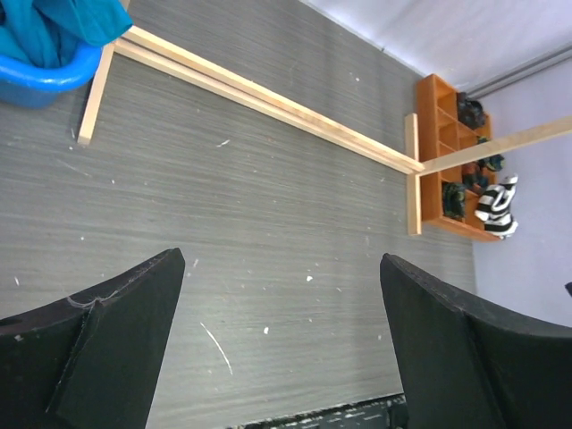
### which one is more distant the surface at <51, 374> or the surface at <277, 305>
the surface at <277, 305>

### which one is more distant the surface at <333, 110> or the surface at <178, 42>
the surface at <333, 110>

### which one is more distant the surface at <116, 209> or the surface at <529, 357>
the surface at <116, 209>

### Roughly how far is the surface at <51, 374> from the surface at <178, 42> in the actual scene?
~20.3 inches

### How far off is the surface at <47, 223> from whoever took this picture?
~14.3 inches

